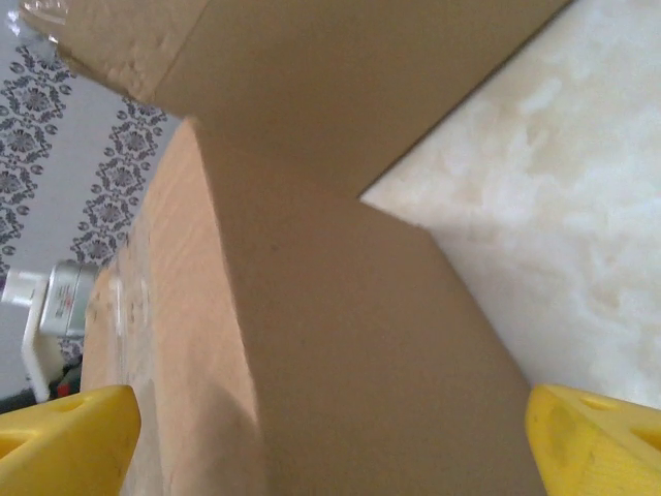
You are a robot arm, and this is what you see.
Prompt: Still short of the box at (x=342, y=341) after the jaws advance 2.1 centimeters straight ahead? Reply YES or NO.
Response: YES

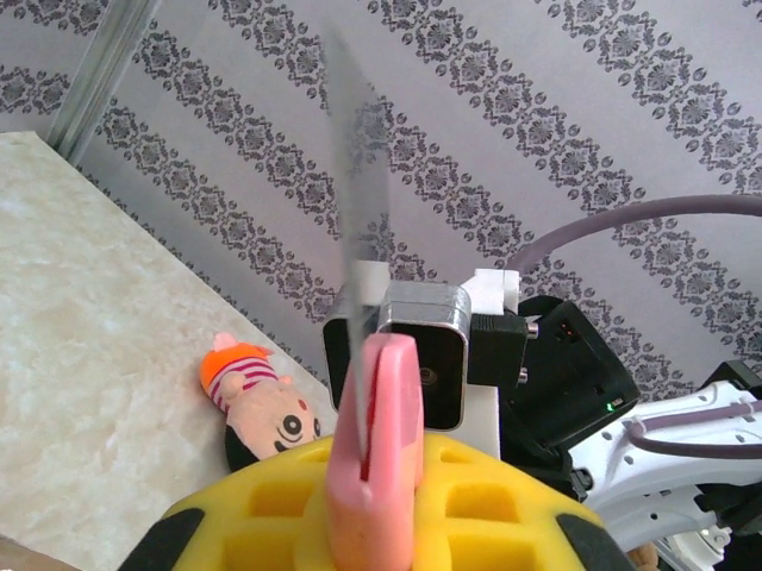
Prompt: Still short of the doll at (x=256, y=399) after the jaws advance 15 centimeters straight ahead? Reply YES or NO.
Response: YES

